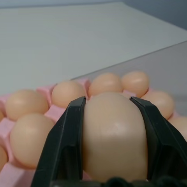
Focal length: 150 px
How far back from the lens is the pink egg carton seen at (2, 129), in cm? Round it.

Approx. 13 centimetres

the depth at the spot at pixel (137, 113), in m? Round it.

Approx. 0.08 metres

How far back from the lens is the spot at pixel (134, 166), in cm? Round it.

Approx. 7 centimetres

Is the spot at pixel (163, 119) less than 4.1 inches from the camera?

Yes

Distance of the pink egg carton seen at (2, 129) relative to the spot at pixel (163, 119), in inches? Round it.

Approx. 5 inches

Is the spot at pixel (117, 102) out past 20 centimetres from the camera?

No

